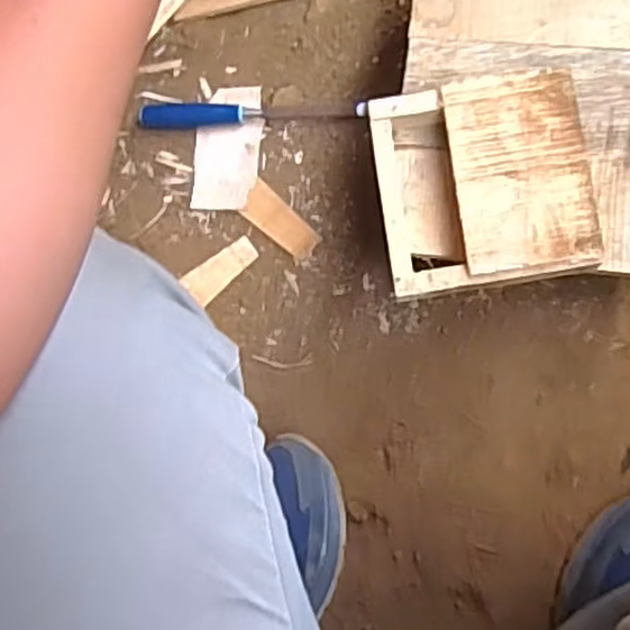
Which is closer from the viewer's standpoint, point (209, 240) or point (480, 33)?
point (480, 33)

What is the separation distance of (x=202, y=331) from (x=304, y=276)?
15.92 inches

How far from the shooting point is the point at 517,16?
1.984 feet

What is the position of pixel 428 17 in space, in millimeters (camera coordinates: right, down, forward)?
(93, -243, 615)

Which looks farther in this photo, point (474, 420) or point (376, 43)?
point (376, 43)

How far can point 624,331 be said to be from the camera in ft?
2.188

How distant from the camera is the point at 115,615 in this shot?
0.287 meters

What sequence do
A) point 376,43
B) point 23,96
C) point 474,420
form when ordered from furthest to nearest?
point 376,43 → point 474,420 → point 23,96

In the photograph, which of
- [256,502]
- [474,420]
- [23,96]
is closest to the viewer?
[23,96]

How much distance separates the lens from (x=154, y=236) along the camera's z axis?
74.2 centimetres

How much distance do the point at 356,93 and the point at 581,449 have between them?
0.385 meters

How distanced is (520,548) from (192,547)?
415 millimetres

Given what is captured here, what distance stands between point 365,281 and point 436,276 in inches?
5.78

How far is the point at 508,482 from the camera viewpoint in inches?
25.59

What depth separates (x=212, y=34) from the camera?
77.9 centimetres

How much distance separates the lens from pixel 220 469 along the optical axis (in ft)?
1.034

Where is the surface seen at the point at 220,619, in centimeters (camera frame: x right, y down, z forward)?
(-3.7, 11.9, 31.2)

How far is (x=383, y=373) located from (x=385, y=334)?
3.5cm

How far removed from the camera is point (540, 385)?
658mm

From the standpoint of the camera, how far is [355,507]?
66.5 centimetres

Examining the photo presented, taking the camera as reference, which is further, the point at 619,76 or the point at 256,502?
the point at 619,76

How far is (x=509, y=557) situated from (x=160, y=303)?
0.449 m

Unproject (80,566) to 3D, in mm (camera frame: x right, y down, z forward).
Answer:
(-82, 88, 279)
